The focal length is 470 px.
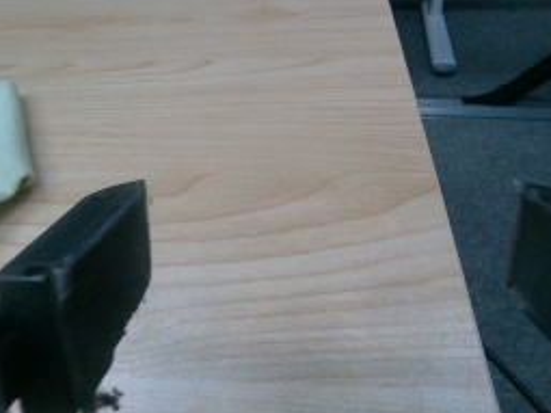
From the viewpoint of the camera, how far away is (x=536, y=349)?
802 mm

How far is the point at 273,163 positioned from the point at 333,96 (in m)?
0.059

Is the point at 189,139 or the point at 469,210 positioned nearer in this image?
the point at 189,139

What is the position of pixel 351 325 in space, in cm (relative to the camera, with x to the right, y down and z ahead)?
(2.3, 3.5, 14.2)

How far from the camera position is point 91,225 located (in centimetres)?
7.7

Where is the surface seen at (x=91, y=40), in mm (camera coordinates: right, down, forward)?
(-117, -106, 296)

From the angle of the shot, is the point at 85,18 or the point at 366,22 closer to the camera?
the point at 366,22

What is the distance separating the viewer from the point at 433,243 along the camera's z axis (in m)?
0.163

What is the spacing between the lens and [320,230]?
0.170 metres

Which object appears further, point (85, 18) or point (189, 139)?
point (85, 18)

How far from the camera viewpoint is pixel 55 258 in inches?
2.64

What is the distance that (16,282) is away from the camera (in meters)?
0.063

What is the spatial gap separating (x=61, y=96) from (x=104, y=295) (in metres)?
0.203

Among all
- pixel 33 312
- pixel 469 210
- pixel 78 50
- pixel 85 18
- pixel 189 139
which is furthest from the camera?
pixel 469 210

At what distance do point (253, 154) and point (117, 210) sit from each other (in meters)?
0.124

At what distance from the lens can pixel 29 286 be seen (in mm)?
63

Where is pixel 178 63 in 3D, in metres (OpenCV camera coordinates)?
(-0.055, -0.082, 0.266)

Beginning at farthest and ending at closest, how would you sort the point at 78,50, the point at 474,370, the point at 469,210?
the point at 469,210 → the point at 78,50 → the point at 474,370

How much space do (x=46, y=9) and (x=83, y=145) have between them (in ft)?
0.610

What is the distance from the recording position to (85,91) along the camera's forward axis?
249 mm

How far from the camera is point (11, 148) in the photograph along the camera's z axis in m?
0.206

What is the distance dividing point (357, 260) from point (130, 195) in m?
0.091

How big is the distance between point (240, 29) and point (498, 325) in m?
0.759
